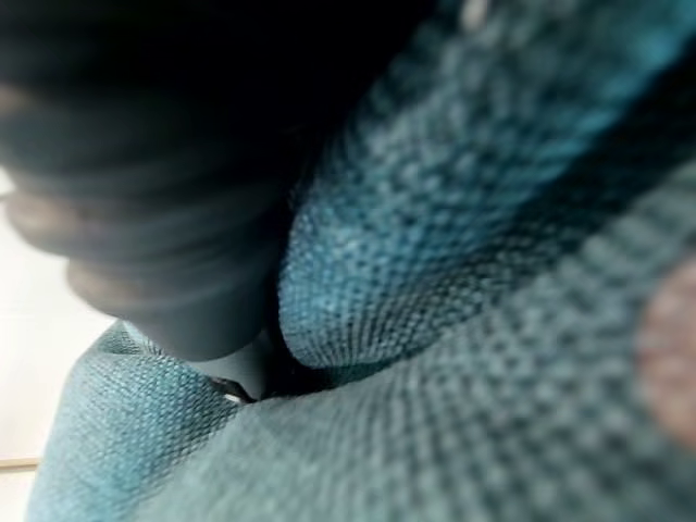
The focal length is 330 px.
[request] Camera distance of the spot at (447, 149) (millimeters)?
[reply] 44 mm.
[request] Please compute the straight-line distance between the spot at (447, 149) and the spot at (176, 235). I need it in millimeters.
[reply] 43 mm.
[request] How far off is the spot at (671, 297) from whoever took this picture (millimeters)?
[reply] 34 mm.
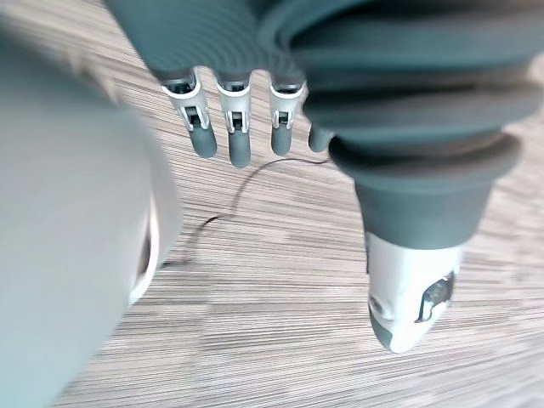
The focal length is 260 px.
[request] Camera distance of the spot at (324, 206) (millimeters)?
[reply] 767 mm.
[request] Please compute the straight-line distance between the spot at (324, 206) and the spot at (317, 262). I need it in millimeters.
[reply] 165 mm.
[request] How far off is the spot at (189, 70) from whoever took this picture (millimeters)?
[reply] 102 mm.
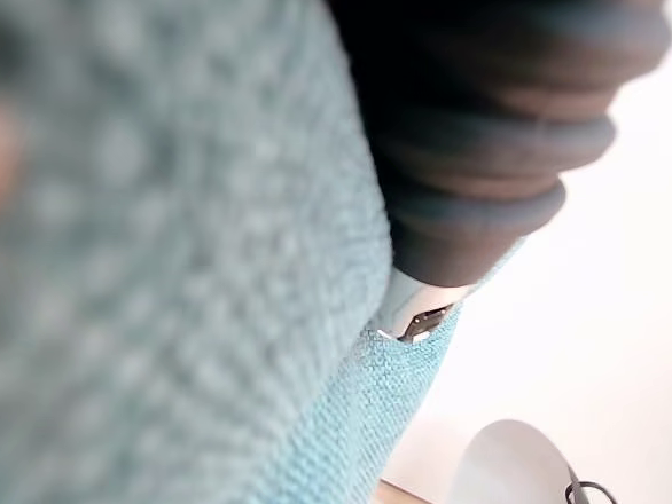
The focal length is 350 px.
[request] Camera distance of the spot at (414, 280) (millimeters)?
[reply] 83 mm.
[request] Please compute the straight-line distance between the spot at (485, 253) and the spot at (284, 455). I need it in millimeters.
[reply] 58 mm.
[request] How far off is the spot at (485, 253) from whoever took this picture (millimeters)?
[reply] 74 mm.
